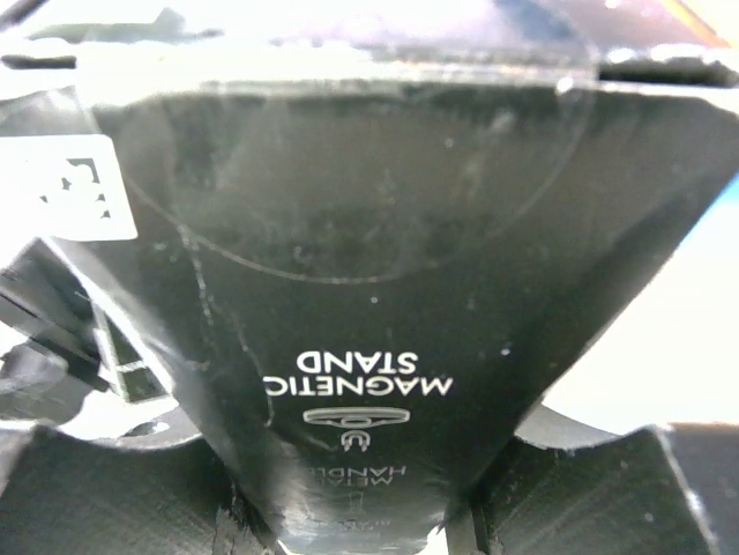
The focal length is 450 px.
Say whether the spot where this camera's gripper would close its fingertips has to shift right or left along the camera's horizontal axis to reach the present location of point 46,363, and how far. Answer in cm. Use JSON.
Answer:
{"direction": "left", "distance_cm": 21.6}

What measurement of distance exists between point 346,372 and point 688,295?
43.1 cm

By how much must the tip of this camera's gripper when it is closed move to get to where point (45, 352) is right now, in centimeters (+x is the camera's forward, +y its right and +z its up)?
(15.4, -21.7, -2.9)

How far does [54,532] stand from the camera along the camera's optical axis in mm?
28

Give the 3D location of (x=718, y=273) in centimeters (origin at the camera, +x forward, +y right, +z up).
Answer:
(36.5, 28.7, 0.4)

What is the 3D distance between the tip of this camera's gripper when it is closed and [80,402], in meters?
0.277

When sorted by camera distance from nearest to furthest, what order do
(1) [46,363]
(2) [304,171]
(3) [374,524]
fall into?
(2) [304,171]
(3) [374,524]
(1) [46,363]

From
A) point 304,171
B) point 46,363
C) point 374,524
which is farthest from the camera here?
point 46,363

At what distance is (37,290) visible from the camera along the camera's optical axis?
284 mm

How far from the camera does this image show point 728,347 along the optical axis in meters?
0.336

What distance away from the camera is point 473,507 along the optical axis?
30 mm

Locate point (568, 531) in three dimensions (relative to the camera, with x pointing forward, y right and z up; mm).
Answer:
(29, 13, -16)

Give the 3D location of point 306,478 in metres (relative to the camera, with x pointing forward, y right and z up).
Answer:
(0.042, -0.006, -0.019)

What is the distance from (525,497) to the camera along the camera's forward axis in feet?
0.100

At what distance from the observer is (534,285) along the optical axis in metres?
0.026

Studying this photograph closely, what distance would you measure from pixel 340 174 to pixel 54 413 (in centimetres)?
38.3

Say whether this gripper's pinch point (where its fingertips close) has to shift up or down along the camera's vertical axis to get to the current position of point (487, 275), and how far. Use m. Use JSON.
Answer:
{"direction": "up", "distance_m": 0.021}

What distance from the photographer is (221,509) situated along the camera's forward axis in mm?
30

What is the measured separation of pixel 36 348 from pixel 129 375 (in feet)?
0.351

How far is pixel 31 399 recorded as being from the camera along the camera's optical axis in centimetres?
30.8

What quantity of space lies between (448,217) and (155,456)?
28mm

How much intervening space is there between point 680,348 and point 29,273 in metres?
0.468

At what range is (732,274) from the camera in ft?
1.176

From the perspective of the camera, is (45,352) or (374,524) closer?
(374,524)

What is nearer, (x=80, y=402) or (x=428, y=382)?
(x=428, y=382)
